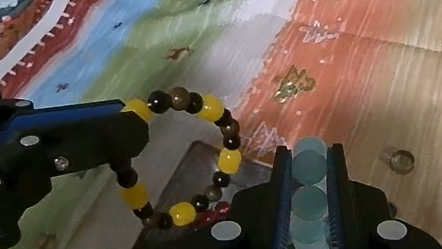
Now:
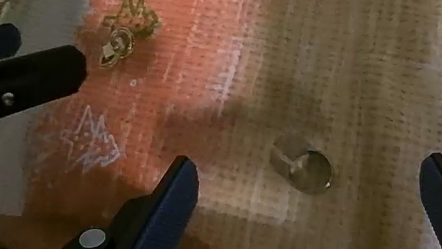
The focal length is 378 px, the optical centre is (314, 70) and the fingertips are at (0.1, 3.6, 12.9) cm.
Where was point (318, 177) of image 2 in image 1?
[405, 166]
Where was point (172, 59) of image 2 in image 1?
[325, 104]
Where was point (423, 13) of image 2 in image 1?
out of view
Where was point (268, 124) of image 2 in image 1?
[379, 141]
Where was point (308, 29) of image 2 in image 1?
[401, 98]
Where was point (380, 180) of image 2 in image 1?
[436, 169]
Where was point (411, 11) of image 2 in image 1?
out of view
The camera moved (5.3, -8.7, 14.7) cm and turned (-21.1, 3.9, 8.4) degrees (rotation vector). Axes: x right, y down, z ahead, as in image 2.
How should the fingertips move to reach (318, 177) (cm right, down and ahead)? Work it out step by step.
Same point in image 1: (405, 166)
Lens distortion: small
Corrected for the turn = (405, 166) rotated by (21.1, -3.9, -8.4) degrees = (379, 13)
Shift in y = 13 - 177 = -164 px
Pixels from centre = 13 - 70 = -57 px
Depth = (focal length * move down - pixels from centre * move ahead) / shift = (378 * (-8.7) - (-57) * 14.7) / (-164) = (-3288.6 - (-837.9)) / (-164) = -2450.7 / (-164) = 14.9 cm
Right of the camera = (x - centre x) * depth / focal length = (318 - 314) * 14.9 / 378 = 0.2 cm
Down from the camera = (y - centre y) * depth / focal length = (177 - 70) * 14.9 / 378 = 4.2 cm
From the fingertips = (right, down, depth) - fingertips = (0.2, 4.2, 14.9) - (0.1, 3.6, 12.9) = (0.1, 0.6, 2.0) cm
Is that point where the fingertips would close? no
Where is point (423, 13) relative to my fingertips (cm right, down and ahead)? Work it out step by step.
Same point in image 1: out of view, so can't triangulate
Depth by eye ≈ 16.9 cm
Right of the camera ≈ 5.1 cm
Down from the camera ≈ -2.6 cm
From the fingertips = (right, down, depth) - fingertips = (5.1, -2.6, 16.9) - (0.1, 3.6, 12.9) = (5.0, -6.2, 4.0) cm
Is that point where the fingertips would close? no
